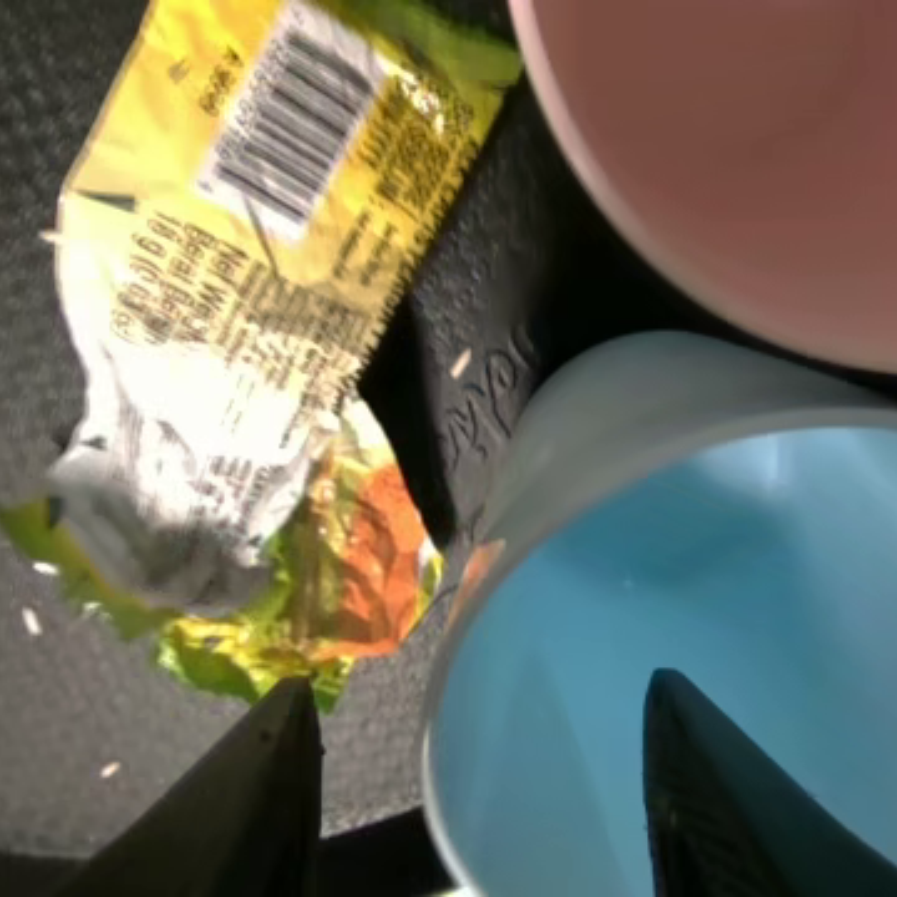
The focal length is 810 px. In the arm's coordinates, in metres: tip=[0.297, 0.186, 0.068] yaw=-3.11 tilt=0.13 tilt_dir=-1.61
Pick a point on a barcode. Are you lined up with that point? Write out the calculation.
Barcode: pixel (292, 128)
Spot straight below the gripper: (479, 741)
Gap right in the picture ≈ -0.028 m
Gap up in the picture ≈ 0.071 m
Picture right, in the arm's axes = (cos(yaw), sin(yaw)) = (cos(-3.11), sin(-3.11)) = (-1.000, -0.032)
Picture up, in the arm's axes = (-sin(yaw), cos(yaw)) = (0.032, -1.000)
Move = gap right * picture right + gap up * picture up = -0.028 * (-1.000, -0.032) + 0.071 * (0.032, -1.000) = (0.030, -0.070) m
Target = tip + move = (0.297, 0.186) + (0.030, -0.070) = (0.327, 0.116) m
Length of the move = sqrt(0.030^2 + (-0.070)^2) = 0.076 m
Lined up (within 0.02 m)? 0.076 >= 0.02, so no
